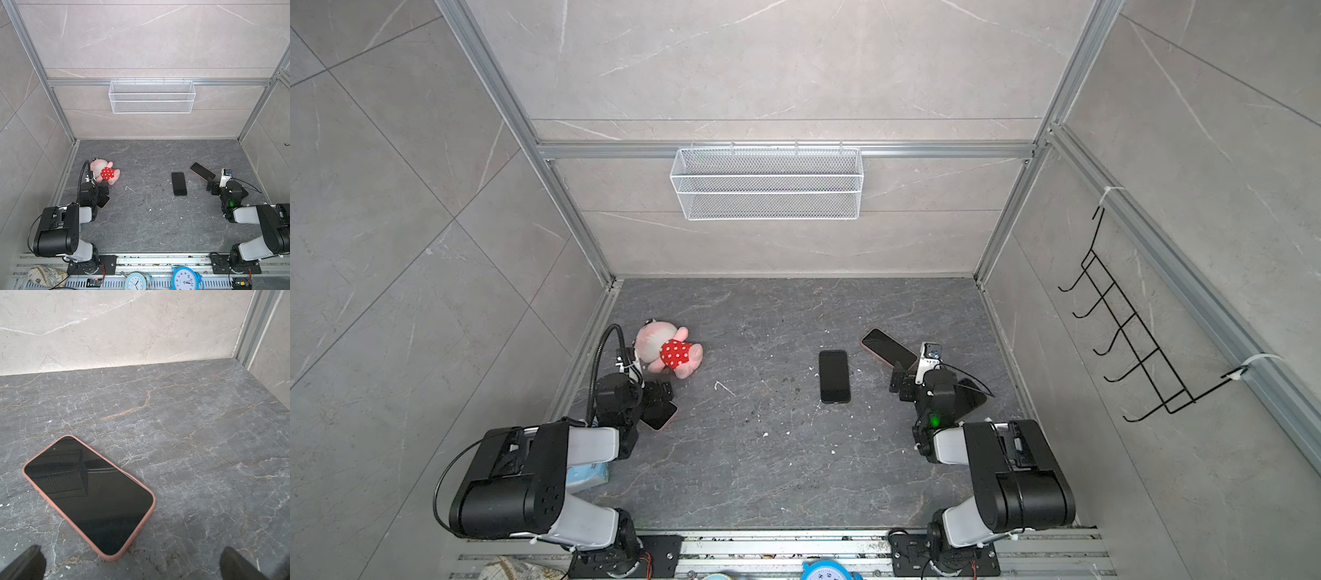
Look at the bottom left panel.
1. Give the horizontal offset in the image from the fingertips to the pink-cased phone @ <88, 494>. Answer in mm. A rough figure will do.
left: 48
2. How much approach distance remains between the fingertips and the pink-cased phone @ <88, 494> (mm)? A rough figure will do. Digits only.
86
